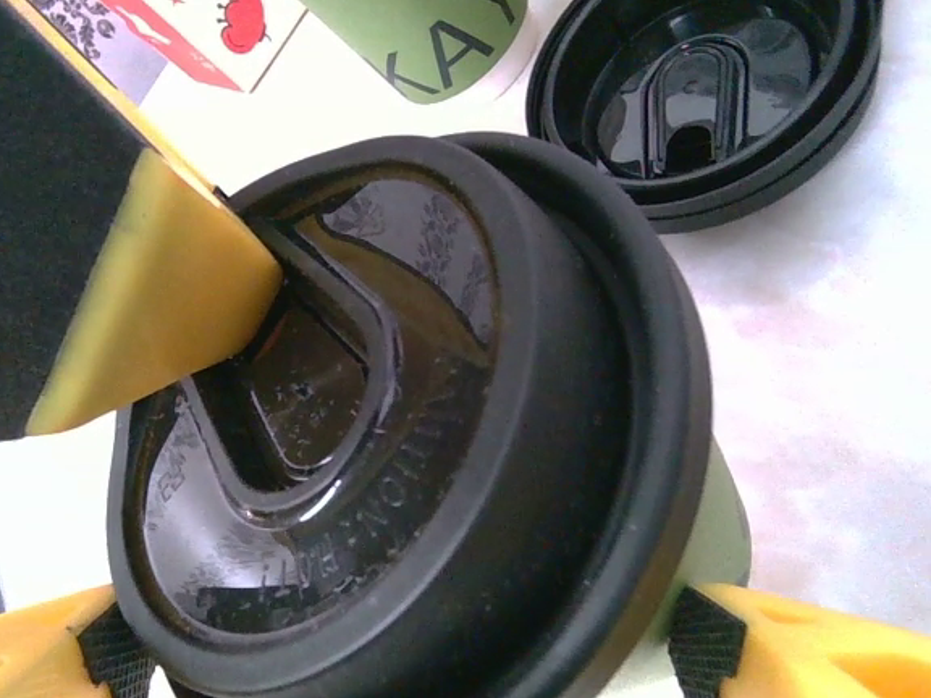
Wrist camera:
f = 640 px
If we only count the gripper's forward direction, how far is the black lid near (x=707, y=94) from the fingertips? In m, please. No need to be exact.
About 0.13 metres

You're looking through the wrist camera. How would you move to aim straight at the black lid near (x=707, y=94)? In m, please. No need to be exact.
0.08 metres right and 0.07 metres up

